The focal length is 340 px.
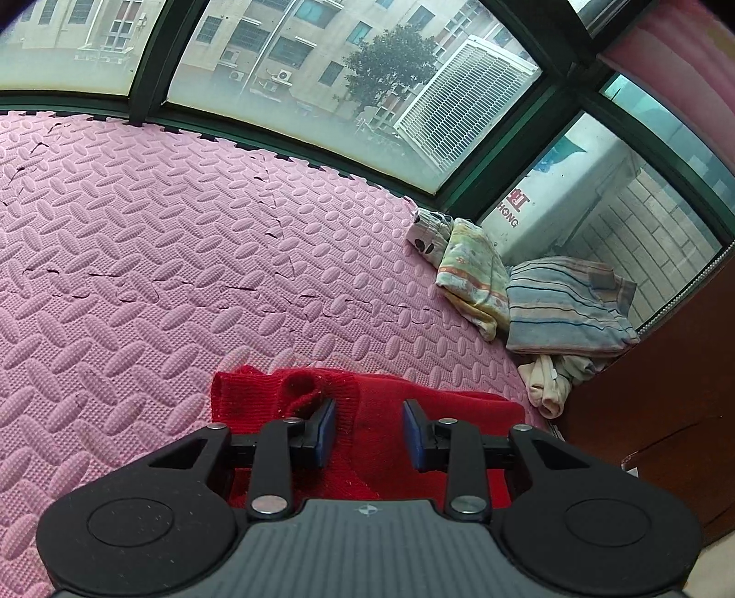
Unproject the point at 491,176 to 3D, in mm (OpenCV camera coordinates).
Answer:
(248, -302, 622)

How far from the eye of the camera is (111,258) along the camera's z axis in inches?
7.90

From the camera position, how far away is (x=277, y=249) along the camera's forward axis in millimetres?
319

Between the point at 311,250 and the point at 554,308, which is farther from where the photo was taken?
the point at 554,308

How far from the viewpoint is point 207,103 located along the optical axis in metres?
0.379

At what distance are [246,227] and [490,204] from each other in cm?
56.0

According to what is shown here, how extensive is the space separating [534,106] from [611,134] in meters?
0.311

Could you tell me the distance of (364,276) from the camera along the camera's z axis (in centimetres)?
37.0

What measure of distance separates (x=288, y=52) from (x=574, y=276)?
559mm

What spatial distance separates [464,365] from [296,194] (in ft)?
0.944

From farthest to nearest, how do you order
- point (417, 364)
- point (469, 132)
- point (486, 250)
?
point (469, 132) → point (486, 250) → point (417, 364)

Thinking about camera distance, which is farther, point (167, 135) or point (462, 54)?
point (462, 54)

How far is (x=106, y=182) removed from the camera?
0.233 m

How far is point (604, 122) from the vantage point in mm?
447

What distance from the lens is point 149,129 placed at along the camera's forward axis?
320mm

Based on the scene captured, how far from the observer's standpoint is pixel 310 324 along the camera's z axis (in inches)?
11.04

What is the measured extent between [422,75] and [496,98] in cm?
17.2

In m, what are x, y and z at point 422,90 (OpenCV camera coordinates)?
(0.090, -0.397, 0.479)

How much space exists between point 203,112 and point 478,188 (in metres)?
0.536

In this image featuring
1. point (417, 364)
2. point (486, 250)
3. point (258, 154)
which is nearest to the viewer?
point (417, 364)

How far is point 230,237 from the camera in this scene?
0.946ft

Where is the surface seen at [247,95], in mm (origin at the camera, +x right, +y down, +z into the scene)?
(-180, -336, 396)
